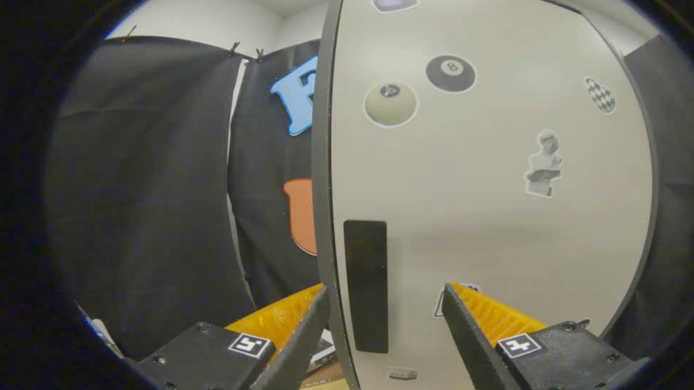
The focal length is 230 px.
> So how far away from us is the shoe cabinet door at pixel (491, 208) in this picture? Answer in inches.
It's roughly 6.1 in from the lens.
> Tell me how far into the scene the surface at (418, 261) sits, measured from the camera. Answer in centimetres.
Close to 17.9 cm.
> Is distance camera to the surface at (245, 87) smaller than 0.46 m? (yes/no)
No.
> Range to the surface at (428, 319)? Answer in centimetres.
About 18.1 cm.
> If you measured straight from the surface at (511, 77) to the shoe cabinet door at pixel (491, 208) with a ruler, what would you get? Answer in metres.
That's roughly 0.132 m.
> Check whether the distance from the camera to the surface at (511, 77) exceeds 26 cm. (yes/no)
No.
